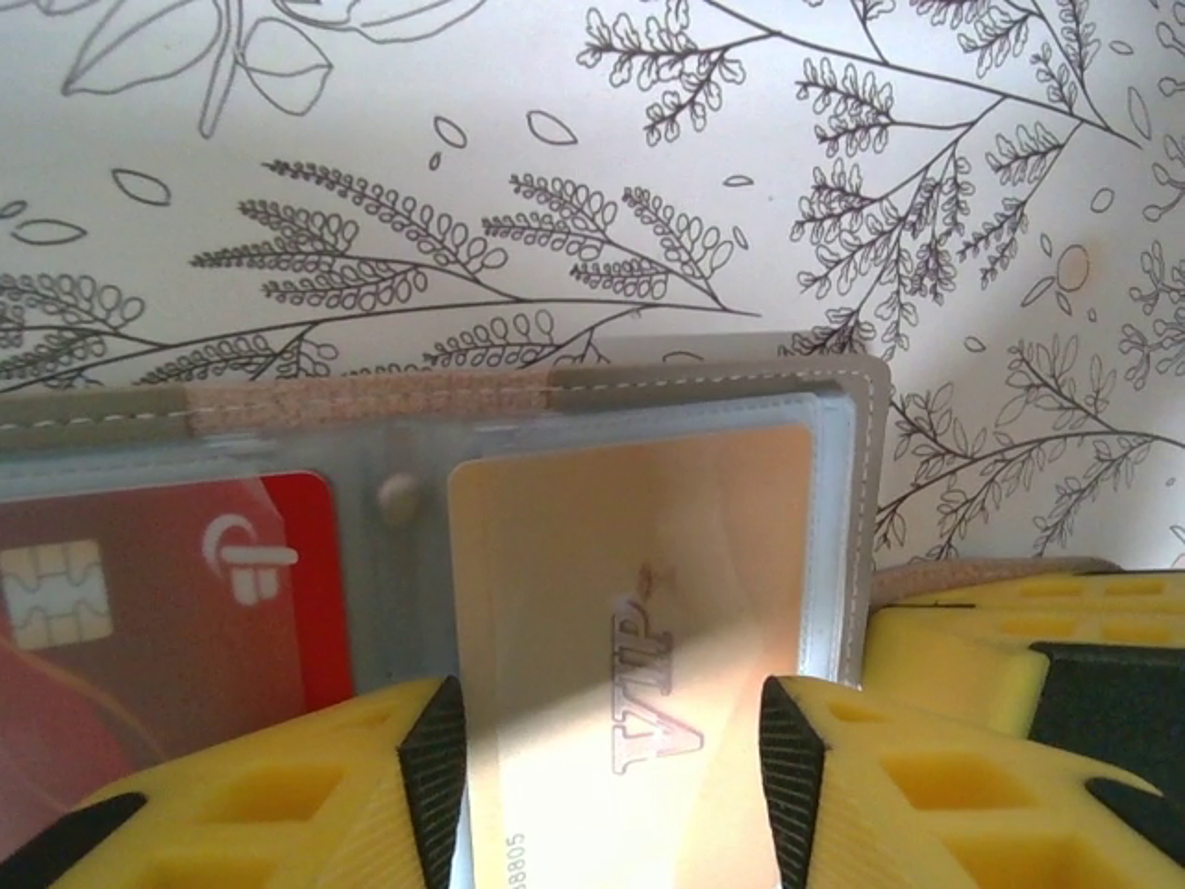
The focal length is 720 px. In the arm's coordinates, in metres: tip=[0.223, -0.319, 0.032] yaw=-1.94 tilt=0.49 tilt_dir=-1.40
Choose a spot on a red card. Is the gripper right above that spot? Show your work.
Red card: pixel (174, 615)
Spot straight below the gripper: (587, 679)
Offset right in the picture ~ -0.048 m
Offset up in the picture ~ 0.020 m
Picture right, in the arm's axes = (cos(yaw), sin(yaw)) = (cos(-1.94), sin(-1.94)) = (-0.361, -0.933)
Picture up, in the arm's axes = (-sin(yaw), cos(yaw)) = (0.933, -0.361)
Move = offset right * picture right + offset up * picture up = -0.048 * (-0.361, -0.933) + 0.020 * (0.933, -0.361) = (0.036, 0.038) m
Target = tip + move = (0.223, -0.319) + (0.036, 0.038) = (0.259, -0.281) m
Length of the move = sqrt(0.036**2 + 0.038**2) = 0.052 m
Lined up (within 0.02 m)? 0.052 >= 0.02, so no
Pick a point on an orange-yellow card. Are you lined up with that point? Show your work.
Orange-yellow card: pixel (626, 575)
Spot straight below the gripper: (587, 679)
Offset right in the picture ~ 0.006 m
Offset up in the picture ~ 0.014 m
Picture right, in the arm's axes = (cos(yaw), sin(yaw)) = (cos(-1.94), sin(-1.94)) = (-0.361, -0.933)
Picture up, in the arm's axes = (-sin(yaw), cos(yaw)) = (0.933, -0.361)
Move = offset right * picture right + offset up * picture up = 0.006 * (-0.361, -0.933) + 0.014 * (0.933, -0.361) = (0.011, -0.011) m
Target = tip + move = (0.223, -0.319) + (0.011, -0.011) = (0.234, -0.330) m
Length of the move = sqrt(0.011**2 + (-0.011)**2) = 0.016 m
Lined up (within 0.02 m)? 0.016 < 0.02, so yes
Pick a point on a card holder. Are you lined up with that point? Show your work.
Card holder: pixel (347, 462)
Spot straight below the gripper: (587, 679)
Offset right in the picture ~ -0.029 m
Offset up in the picture ~ 0.034 m
Picture right, in the arm's axes = (cos(yaw), sin(yaw)) = (cos(-1.94), sin(-1.94)) = (-0.361, -0.933)
Picture up, in the arm's axes = (-sin(yaw), cos(yaw)) = (0.933, -0.361)
Move = offset right * picture right + offset up * picture up = -0.029 * (-0.361, -0.933) + 0.034 * (0.933, -0.361) = (0.042, 0.015) m
Target = tip + move = (0.223, -0.319) + (0.042, 0.015) = (0.265, -0.304) m
Length of the move = sqrt(0.042**2 + 0.015**2) = 0.045 m
Lined up (within 0.02 m)? 0.045 >= 0.02, so no
